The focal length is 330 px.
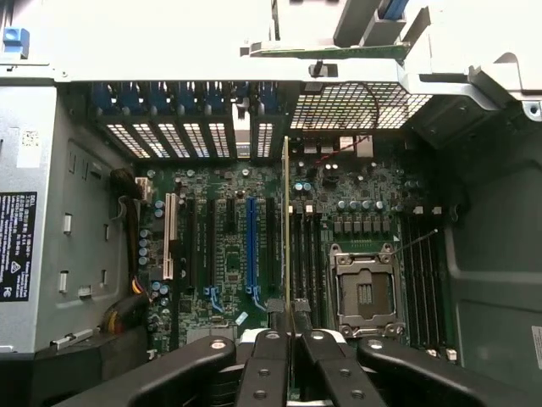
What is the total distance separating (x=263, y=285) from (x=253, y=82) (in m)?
0.196

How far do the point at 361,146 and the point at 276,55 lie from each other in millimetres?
123

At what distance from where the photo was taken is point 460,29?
0.278m

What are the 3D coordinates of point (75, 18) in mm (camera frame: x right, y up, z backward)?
(-236, 230, -401)

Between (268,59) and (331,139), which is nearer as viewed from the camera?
(268,59)

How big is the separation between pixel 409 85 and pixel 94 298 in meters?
0.287

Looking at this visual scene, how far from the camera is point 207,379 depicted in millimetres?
94

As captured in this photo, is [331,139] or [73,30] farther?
[73,30]

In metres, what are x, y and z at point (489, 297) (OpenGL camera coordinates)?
(0.196, -0.080, -0.295)

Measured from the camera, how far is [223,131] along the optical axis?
28.4 cm

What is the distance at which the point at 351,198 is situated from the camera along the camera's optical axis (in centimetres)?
36.1

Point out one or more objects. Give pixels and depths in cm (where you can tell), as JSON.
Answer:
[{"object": "ram", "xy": [286, 220]}, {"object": "empty processor socket", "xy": [363, 292], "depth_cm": 34.1}]

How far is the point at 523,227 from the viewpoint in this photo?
0.258 m

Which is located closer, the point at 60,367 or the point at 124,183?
the point at 60,367

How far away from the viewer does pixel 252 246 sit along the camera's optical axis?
34.1 centimetres

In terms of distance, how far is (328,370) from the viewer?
8.6cm

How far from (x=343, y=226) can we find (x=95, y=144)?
0.803 ft

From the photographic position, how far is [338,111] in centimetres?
29.7
